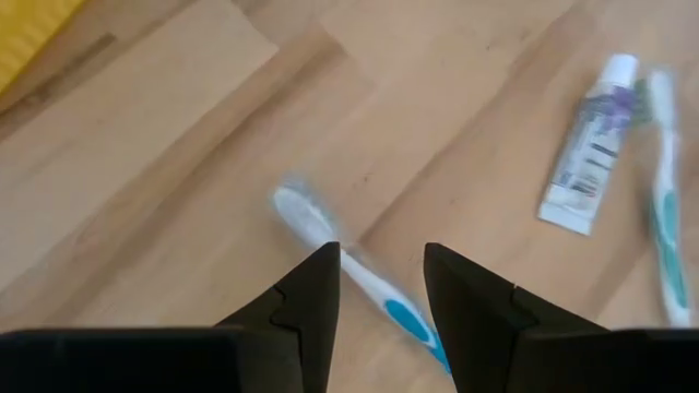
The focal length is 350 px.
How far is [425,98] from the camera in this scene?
0.616ft

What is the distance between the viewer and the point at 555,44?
0.210 metres

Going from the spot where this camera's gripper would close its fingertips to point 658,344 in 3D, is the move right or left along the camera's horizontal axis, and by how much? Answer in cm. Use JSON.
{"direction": "right", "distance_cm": 2.0}

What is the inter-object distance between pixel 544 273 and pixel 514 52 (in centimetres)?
12.8

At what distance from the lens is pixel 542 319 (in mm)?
61

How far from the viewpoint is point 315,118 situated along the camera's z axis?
0.568 ft

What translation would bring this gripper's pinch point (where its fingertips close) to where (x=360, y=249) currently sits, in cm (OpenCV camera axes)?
(-0.6, 0.6, 6.7)

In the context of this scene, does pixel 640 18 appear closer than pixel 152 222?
No

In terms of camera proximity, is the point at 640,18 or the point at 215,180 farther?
the point at 640,18

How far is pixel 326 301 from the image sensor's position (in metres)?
0.082

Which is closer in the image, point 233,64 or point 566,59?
point 233,64

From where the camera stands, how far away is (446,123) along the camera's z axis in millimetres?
190

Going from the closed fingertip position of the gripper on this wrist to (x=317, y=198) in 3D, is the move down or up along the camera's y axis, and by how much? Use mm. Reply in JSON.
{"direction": "up", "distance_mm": 20}

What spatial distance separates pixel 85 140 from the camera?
149mm

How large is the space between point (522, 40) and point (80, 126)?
23.0 centimetres

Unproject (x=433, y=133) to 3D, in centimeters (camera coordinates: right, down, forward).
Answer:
(4.3, -3.5, 18.8)

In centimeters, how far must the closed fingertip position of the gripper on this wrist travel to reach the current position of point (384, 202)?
7.3

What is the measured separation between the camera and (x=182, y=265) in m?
0.156

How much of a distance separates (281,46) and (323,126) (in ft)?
0.142

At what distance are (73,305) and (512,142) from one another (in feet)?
0.745

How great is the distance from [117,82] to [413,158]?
0.141 metres

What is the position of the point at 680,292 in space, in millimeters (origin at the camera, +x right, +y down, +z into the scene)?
(201, 56, 214)

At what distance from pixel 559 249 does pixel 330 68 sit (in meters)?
0.165

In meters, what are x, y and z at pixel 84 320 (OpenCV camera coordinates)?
(-0.112, 0.050, 0.146)

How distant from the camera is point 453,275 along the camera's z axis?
82mm
